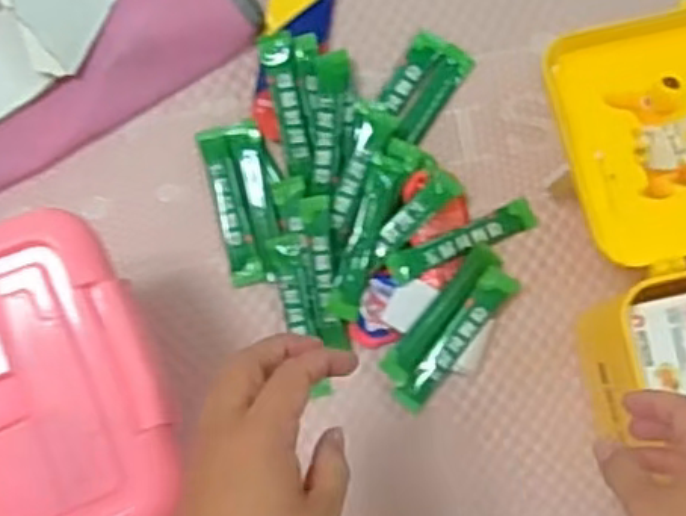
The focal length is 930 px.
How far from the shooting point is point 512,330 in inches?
26.88

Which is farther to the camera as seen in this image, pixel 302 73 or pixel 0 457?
pixel 302 73

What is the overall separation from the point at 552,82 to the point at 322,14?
0.635 feet

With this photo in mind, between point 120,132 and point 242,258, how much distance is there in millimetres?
134

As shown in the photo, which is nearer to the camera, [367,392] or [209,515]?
[209,515]

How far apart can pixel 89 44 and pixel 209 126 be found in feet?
0.348

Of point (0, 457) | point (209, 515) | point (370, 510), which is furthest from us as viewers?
point (370, 510)

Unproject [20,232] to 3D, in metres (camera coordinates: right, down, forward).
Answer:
(-0.180, -0.014, 0.510)

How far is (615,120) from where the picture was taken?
61.2 cm

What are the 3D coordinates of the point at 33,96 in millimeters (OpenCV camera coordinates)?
(-229, -120, 680)

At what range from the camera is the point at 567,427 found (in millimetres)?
678

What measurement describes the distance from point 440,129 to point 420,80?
0.039m

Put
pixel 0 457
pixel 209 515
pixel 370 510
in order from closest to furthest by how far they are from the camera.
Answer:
pixel 209 515 < pixel 0 457 < pixel 370 510

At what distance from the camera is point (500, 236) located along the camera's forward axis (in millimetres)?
686

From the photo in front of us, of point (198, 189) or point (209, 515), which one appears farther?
point (198, 189)

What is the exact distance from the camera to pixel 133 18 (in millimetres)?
682

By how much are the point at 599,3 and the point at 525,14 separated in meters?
0.058

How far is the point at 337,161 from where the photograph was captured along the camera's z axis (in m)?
0.675

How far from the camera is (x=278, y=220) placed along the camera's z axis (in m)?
0.680

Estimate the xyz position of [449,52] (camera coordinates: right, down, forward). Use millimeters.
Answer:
(80, -155, 706)

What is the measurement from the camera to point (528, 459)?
67.4cm

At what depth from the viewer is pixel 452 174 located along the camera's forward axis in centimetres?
70.0

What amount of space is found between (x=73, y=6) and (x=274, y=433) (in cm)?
41.9
